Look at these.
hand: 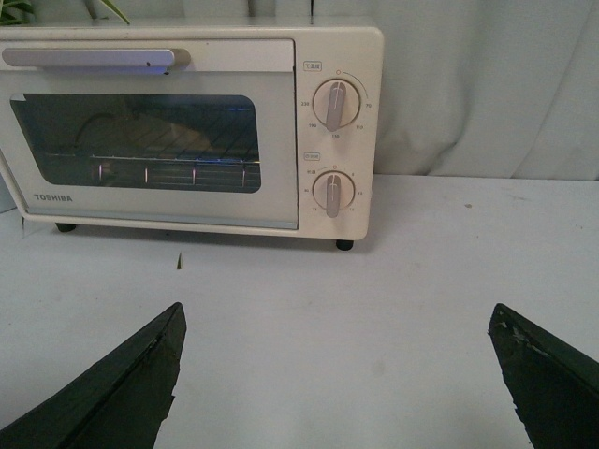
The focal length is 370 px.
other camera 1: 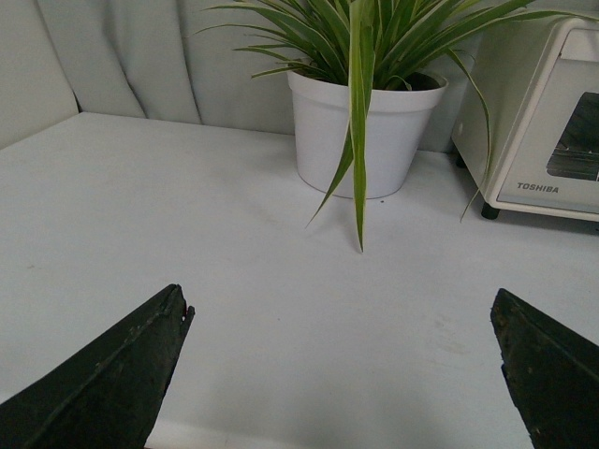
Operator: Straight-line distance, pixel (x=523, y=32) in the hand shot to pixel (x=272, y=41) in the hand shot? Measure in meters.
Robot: 0.318 m
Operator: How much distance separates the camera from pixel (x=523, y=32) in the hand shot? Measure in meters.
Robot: 0.411 m
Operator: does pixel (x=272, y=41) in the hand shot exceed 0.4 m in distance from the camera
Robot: no
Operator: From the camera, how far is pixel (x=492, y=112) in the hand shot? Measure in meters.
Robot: 0.464 m
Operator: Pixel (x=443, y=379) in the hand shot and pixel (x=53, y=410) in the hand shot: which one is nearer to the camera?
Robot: pixel (x=53, y=410) in the hand shot
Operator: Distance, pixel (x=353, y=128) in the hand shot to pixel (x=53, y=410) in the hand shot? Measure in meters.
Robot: 0.263 m
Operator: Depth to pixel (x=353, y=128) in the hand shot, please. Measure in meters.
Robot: 0.287 m
